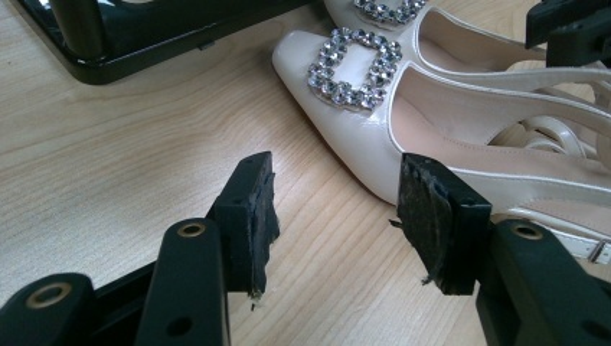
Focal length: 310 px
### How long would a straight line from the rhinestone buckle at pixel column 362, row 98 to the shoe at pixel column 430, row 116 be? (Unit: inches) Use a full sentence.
Between the rhinestone buckle at pixel column 362, row 98 and the shoe at pixel column 430, row 116, the distance is 2.9 inches.

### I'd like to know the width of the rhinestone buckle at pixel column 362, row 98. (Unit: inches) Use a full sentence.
A grasp on the rhinestone buckle at pixel column 362, row 98 requires a jaw opening of about 1.6 inches.

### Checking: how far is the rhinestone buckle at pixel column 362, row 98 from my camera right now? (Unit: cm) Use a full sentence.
Seen from the camera, the rhinestone buckle at pixel column 362, row 98 lies at a depth of 15.9 centimetres.

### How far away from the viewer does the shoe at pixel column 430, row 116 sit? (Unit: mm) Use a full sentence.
From the viewpoint of this photo, the shoe at pixel column 430, row 116 is 208 millimetres away.

